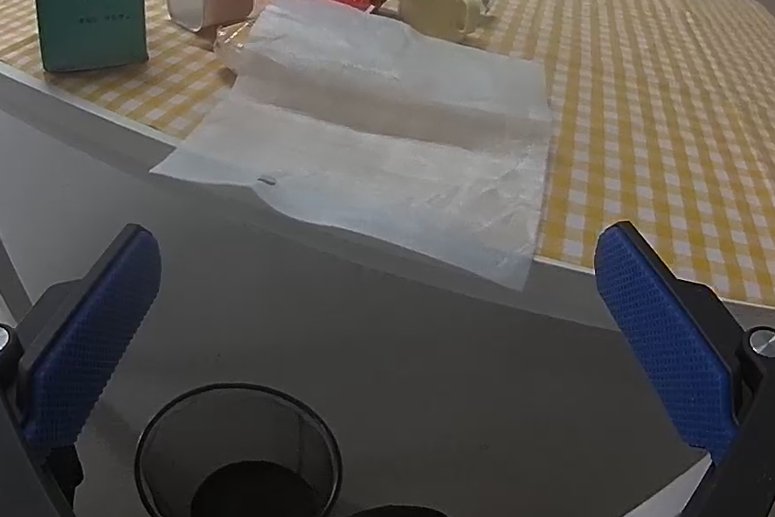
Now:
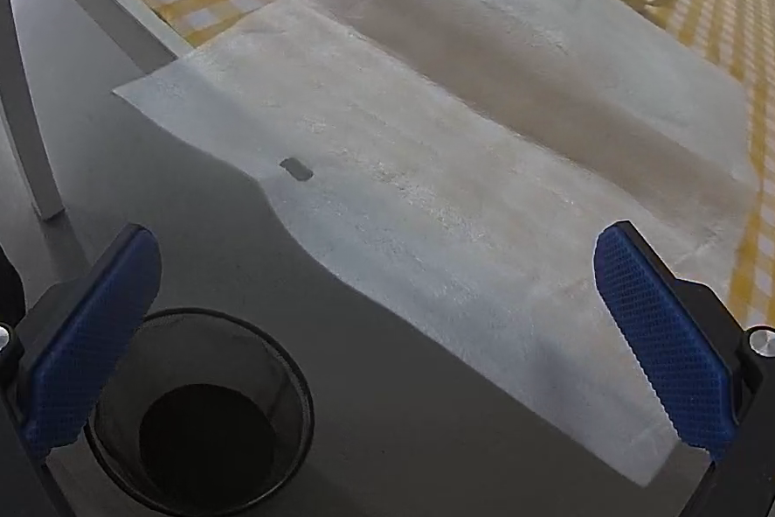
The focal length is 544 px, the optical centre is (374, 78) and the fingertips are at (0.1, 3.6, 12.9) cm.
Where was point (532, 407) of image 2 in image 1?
[430, 254]
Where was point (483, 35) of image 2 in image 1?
[348, 86]
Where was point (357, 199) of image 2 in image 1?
[304, 187]
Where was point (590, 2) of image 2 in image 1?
[413, 46]
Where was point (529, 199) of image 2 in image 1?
[401, 166]
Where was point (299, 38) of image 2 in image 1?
[241, 119]
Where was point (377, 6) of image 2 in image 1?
[283, 88]
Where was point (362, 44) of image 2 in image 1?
[279, 112]
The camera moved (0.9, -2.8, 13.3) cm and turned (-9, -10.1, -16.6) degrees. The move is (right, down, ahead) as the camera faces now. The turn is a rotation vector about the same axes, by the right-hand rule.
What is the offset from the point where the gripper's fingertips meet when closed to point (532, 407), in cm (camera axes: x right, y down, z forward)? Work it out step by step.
Same point in image 1: (430, 254)
Lens distortion: too large to triangulate
Depth by eye ≈ 11.2 cm
Right of the camera ≈ 3.9 cm
Down from the camera ≈ 8.1 cm
Offset = (right, down, depth) - fingertips = (3.9, 8.1, 11.2) - (0.1, 3.6, 12.9) = (3.8, 4.5, -1.7) cm
Is that point where the fingertips would close? no
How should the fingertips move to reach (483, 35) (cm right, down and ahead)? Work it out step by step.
Same point in image 1: (348, 86)
Lens distortion: small
With the camera's turn undone = (348, 86) rotated by (9, 10.1, 16.6) degrees = (455, 7)
Shift in x = 455 - 483 = -28 px
Pixels from centre = 455 - 374 = 81 px
Depth = (focal length · move right - pixels from centre · move ahead) / shift = (544 · 0.9 - 81 · 13.3) / (-28) = (489.6 - 1077.3) / (-28) = -587.7 / (-28) = 21.0 cm
Right of the camera = (x - centre x) · depth / focal length = (483 - 374) · 21.0 / 544 = 4.2 cm
Down from the camera = (y - centre y) · depth / focal length = (35 - 78) · 21.0 / 544 = -1.7 cm
Offset = (right, down, depth) - fingertips = (4.2, -1.7, 21.0) - (0.1, 3.6, 12.9) = (4.1, -5.3, 8.1) cm
Is that point where the fingertips would close? no
